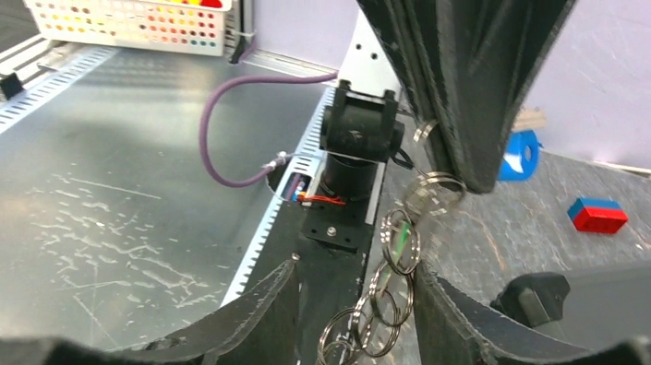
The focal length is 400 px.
gripper opening for the red-and-blue toy brick: 5 centimetres
nearest to cam (the red-and-blue toy brick|the white basket): the red-and-blue toy brick
